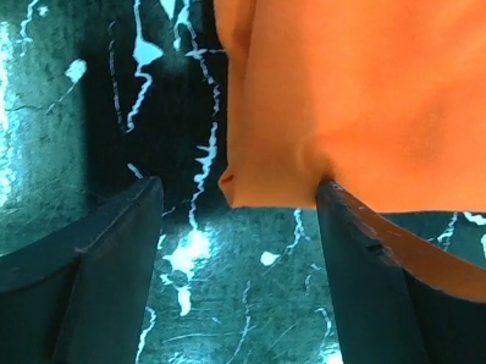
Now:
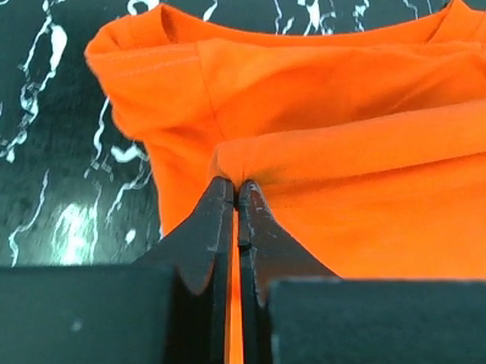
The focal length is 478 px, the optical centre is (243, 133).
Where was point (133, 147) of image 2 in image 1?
out of view
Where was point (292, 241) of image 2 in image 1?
on the gripper
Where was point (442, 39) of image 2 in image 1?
out of view
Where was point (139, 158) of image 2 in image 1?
out of view
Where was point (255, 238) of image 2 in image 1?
on the gripper
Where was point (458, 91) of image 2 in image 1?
out of view
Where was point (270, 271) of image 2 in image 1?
on the gripper
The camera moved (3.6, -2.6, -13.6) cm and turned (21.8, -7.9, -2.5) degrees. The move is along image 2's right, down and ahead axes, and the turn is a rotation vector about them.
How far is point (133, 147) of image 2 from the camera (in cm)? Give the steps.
Match in image 1: out of view, so can't triangulate
Depth: about 28.3 cm
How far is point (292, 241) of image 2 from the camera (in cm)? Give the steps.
Match in image 1: it moves with the camera, so can't triangulate
Depth: about 9.5 cm
